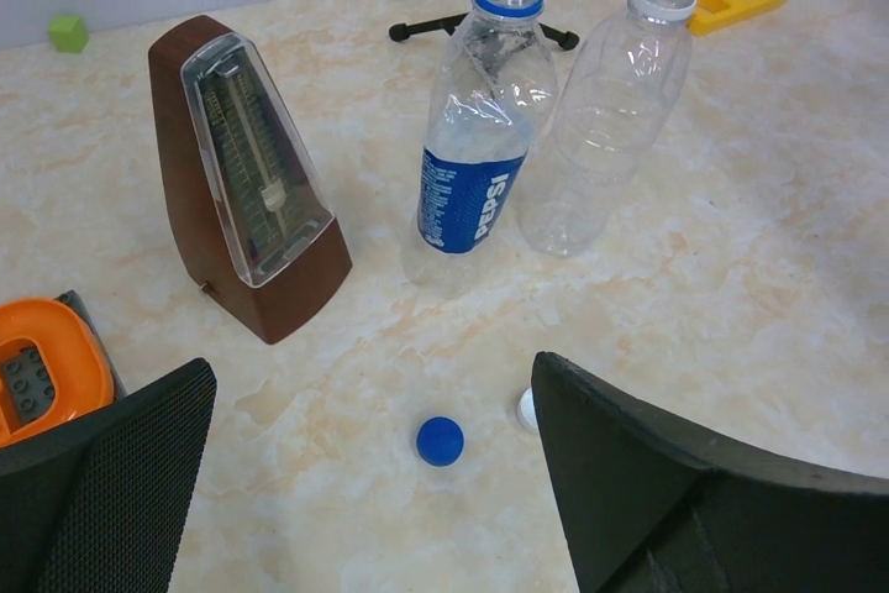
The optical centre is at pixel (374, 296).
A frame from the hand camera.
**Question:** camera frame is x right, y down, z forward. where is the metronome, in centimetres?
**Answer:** (-6.8, -3.0, 32.3)

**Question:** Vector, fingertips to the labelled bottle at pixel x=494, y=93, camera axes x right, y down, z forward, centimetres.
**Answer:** (5.8, -11.7, 10.7)

